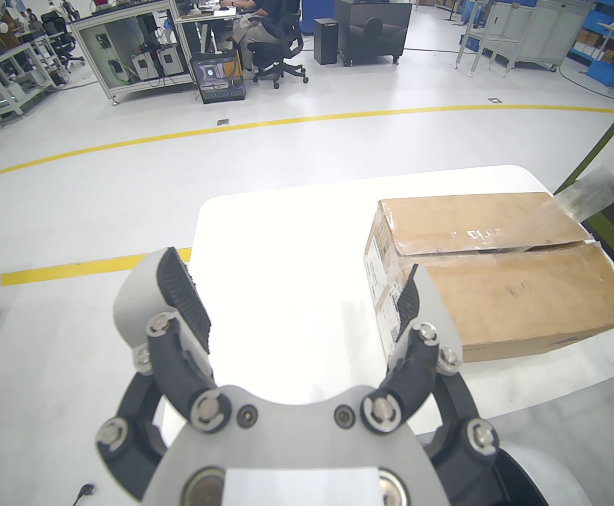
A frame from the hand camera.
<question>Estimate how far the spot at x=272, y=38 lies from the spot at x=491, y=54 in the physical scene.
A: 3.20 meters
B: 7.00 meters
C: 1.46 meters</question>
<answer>A</answer>
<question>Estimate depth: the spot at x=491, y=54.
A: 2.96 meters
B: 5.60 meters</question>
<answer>A</answer>
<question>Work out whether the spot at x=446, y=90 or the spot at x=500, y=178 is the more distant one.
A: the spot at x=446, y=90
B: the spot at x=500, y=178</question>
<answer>A</answer>
